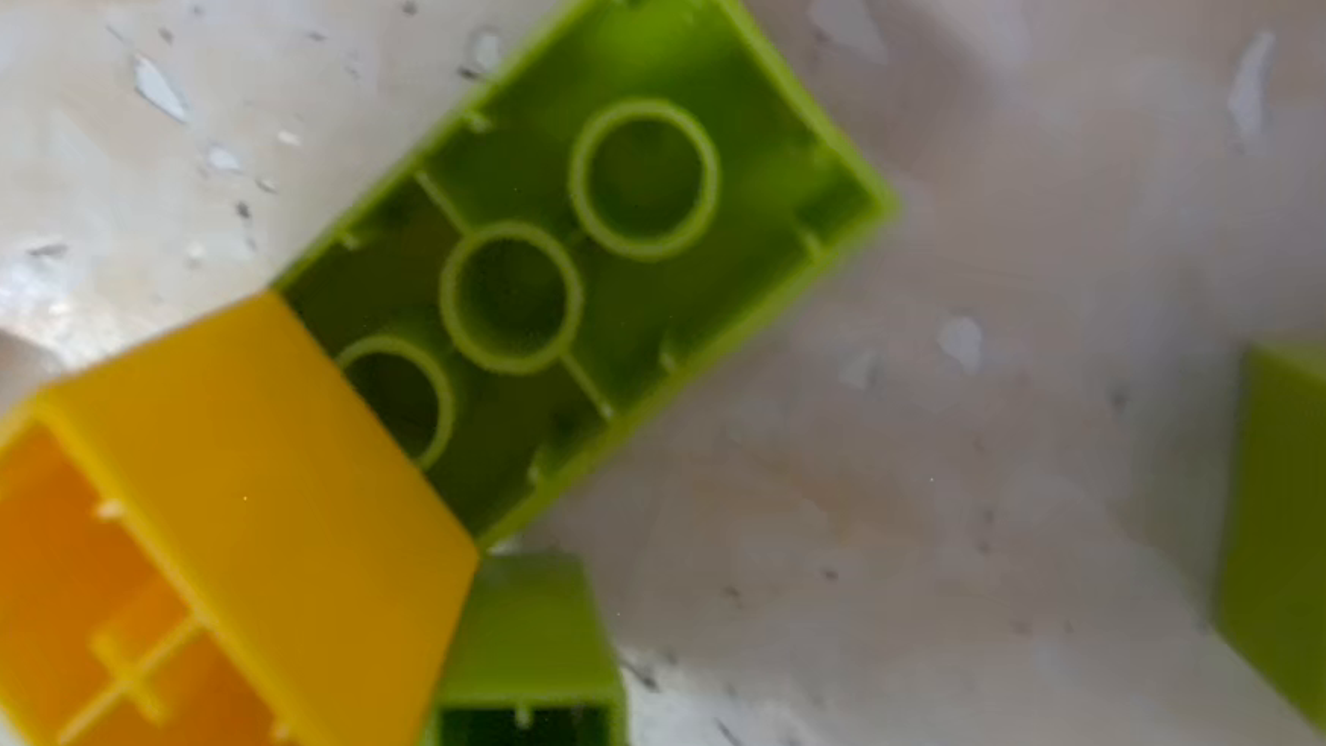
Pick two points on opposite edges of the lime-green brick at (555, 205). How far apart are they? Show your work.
Physical size ~ 3.4 cm
Edge pixels: (468, 100), (697, 374)
Apparent size = sqrt((697 - 468)**2 + (374 - 100)**2) = 357 px
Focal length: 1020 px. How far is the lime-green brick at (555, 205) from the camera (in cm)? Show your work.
Depth = focal length * physical size / apparent size = 1020 * 3.4 / 357 = 9.7 cm
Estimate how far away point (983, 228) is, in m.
0.110
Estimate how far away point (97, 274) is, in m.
0.124
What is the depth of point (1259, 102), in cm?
10.5
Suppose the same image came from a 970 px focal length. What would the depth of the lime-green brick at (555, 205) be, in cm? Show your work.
Depth = focal length * physical size / apparent size = 970 * 3.4 / 357 = 9.2 cm
